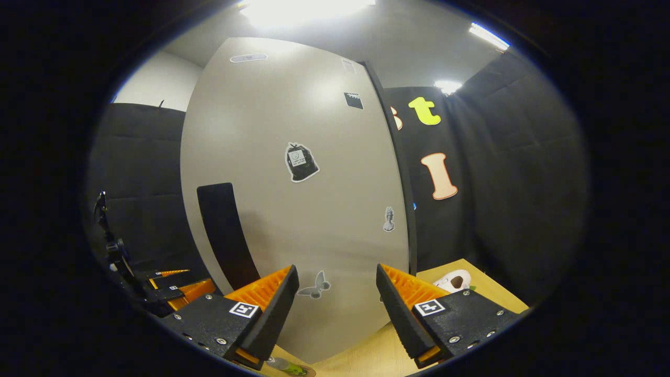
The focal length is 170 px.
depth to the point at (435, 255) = 30.6 in
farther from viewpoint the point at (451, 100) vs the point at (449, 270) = the point at (451, 100)
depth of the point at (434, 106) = 35.2 in
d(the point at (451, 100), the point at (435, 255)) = 48.0 in
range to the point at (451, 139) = 33.1 in
